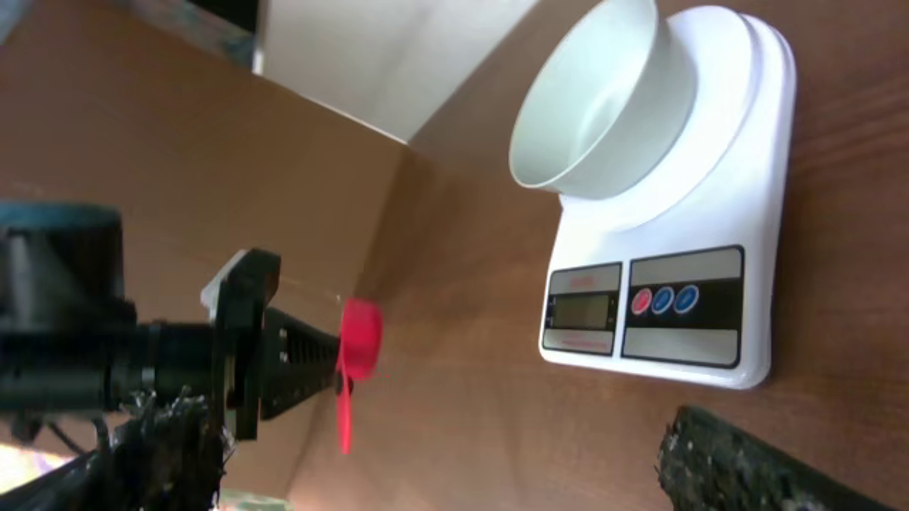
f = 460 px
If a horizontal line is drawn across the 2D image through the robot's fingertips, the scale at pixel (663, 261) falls above it.
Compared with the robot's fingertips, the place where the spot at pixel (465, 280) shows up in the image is higher.
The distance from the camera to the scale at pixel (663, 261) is 0.244 metres.
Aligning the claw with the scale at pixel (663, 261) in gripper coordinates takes 0.112 metres to the right and 0.033 metres down.
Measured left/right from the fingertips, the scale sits 0.112 metres to the right.
